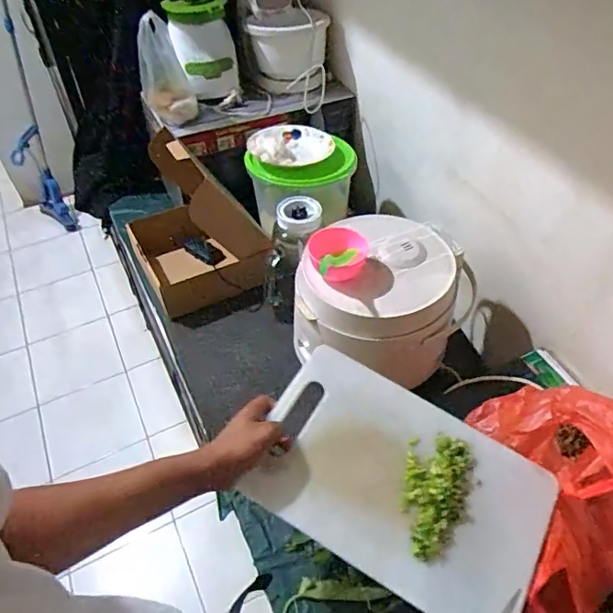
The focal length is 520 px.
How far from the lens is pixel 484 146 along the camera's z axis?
1044 mm

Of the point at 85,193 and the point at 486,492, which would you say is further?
the point at 85,193

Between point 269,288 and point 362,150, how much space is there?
51.1cm

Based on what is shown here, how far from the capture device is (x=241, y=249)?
1.294 m

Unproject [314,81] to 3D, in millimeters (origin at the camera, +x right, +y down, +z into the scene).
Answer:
(21, -573, 1312)

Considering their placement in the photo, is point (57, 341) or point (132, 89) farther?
point (57, 341)

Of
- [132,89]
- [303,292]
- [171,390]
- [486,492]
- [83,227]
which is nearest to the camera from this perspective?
[486,492]

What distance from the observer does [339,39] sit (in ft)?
4.446

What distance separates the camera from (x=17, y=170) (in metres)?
2.491

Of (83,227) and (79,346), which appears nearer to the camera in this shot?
(79,346)

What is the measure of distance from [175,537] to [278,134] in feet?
3.819

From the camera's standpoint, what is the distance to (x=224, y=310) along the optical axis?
1201 mm

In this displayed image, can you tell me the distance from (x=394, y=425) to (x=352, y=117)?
0.950 meters

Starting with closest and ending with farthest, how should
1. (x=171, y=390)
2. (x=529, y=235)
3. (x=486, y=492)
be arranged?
(x=486, y=492)
(x=529, y=235)
(x=171, y=390)

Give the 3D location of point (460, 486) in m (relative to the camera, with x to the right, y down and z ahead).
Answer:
(0.190, 0.222, 0.632)

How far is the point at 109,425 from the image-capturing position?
1952mm

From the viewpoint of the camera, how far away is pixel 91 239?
2.530 meters

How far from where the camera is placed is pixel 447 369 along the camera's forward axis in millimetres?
1025

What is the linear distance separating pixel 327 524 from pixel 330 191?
2.482ft

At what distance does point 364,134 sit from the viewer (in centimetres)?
135.6

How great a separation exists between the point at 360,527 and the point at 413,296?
1.220 ft

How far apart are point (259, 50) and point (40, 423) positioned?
148.3 centimetres

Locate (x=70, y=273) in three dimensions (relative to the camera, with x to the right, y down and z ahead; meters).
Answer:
(-1.099, -0.154, 2.480)
